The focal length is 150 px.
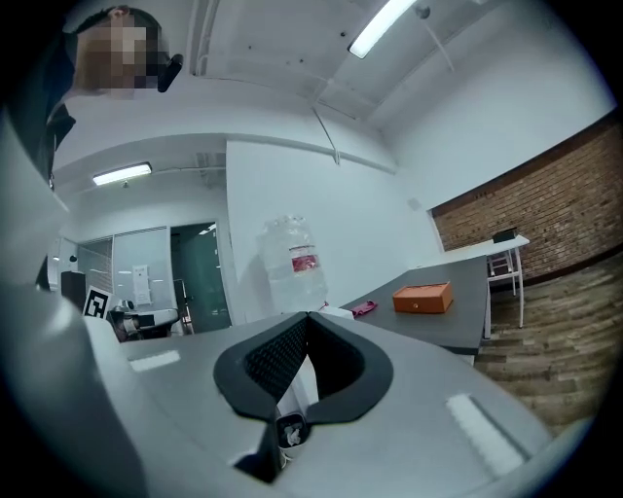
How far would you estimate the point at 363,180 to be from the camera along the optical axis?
139.5 centimetres

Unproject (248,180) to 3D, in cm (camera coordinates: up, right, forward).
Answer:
(38.6, -40.2, 85.3)

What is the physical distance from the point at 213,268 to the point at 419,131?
373.0 centimetres

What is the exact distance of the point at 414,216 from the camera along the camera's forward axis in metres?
1.725

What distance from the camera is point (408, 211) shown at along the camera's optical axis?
5.507ft

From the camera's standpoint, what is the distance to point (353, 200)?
1.229m

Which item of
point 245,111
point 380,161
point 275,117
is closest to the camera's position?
point 245,111

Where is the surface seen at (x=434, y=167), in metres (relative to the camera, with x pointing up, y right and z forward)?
(0.948, 1.573, 1.455)

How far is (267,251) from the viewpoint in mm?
559

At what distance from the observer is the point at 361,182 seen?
1.367 m

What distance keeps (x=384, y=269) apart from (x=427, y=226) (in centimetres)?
111.1

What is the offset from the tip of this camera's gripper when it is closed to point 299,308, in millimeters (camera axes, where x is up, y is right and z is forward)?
(-204, -42, 424)

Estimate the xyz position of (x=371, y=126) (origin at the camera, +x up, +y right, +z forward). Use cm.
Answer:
(181.3, 93.3, 189.6)

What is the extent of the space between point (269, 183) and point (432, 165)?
2.012 m

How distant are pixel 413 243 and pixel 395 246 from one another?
1.305 feet

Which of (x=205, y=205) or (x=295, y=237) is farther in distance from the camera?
(x=205, y=205)

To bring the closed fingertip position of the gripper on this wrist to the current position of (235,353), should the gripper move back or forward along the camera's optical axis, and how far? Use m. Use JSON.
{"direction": "back", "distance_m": 0.058}

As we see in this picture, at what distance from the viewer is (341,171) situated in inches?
50.07

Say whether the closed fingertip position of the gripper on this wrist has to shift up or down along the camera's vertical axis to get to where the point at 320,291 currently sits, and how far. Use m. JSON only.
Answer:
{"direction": "down", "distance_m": 0.143}

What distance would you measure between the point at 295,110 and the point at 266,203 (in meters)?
1.182

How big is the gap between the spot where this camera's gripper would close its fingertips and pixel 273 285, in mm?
487

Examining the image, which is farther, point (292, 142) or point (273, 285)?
point (292, 142)

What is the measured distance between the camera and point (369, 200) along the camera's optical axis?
1337mm

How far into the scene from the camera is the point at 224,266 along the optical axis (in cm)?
214.2

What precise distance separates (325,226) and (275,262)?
0.559 meters

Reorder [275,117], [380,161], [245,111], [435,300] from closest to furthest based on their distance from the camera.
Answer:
[435,300] < [245,111] < [275,117] < [380,161]

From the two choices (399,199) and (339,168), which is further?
(399,199)
